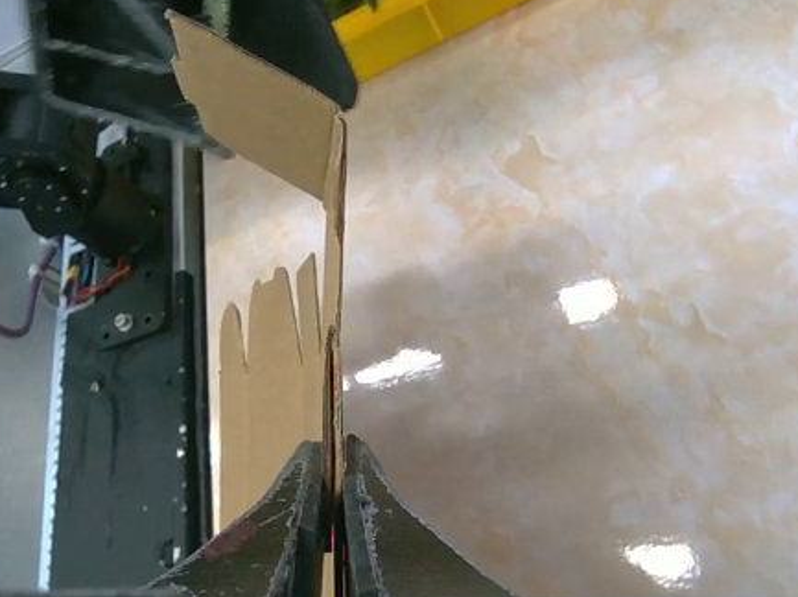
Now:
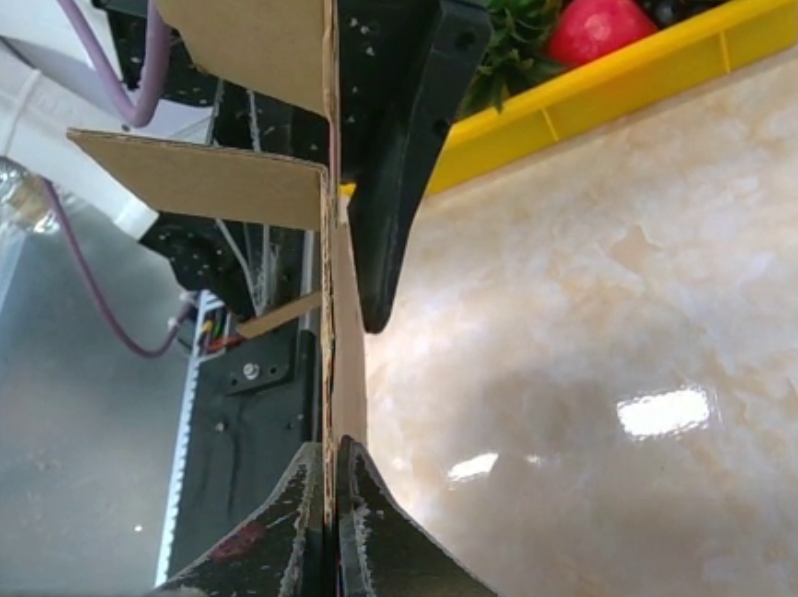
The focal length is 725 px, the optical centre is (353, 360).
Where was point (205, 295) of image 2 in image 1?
[67, 239]
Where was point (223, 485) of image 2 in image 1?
[103, 452]
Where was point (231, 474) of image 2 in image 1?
[110, 439]
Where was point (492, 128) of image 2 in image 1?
[369, 28]
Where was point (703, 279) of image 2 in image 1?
[602, 194]
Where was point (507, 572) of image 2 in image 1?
hidden
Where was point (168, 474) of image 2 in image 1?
[43, 442]
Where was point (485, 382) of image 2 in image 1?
[376, 321]
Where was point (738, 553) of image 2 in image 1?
[644, 495]
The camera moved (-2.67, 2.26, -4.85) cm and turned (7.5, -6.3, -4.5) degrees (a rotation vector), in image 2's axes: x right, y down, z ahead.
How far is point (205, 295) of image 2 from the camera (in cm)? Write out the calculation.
Match in image 1: (67, 239)
Lens distortion: small
Corrected for the turn = (67, 239) rotated by (-7.5, 6.3, 4.5) degrees = (165, 320)
Disparity in x = 165 - 205 = -40 px
Pixels from centre = 165 - 353 = -188 px
Depth = (focal length * move right - pixels from centre * move ahead) / disparity = (725 * (-2.67) - (-188) * (-4.85)) / (-40) = (-1935.75 - 911.8) / (-40) = -2847.55 / (-40) = 71.2 cm
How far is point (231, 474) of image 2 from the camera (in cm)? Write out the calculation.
Match in image 1: (110, 439)
Lens distortion: small
Corrected for the turn = (110, 439) rotated by (-7.5, 6.3, 4.5) degrees = (183, 517)
Disparity in x = 183 - 231 = -48 px
Pixels from centre = 183 - 353 = -170 px
Depth = (focal length * move right - pixels from centre * move ahead) / disparity = (725 * (-2.67) - (-170) * (-4.85)) / (-48) = (-1935.75 - 824.5) / (-48) = -2760.25 / (-48) = 57.5 cm
